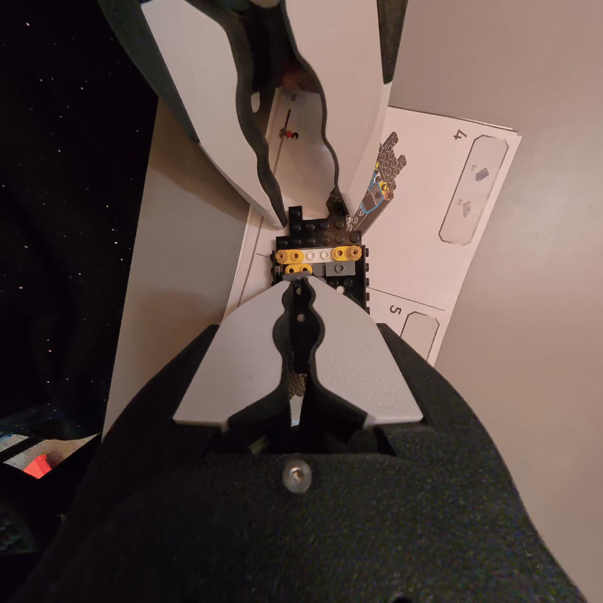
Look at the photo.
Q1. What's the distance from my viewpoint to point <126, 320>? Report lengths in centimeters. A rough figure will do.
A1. 18 cm

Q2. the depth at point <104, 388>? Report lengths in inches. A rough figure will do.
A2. 8 in

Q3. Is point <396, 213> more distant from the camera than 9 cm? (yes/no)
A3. Yes

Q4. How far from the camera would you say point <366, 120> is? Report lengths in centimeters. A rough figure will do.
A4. 10 cm

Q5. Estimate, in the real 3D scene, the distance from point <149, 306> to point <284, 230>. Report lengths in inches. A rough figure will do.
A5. 4 in

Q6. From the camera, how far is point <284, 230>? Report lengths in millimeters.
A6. 154 mm

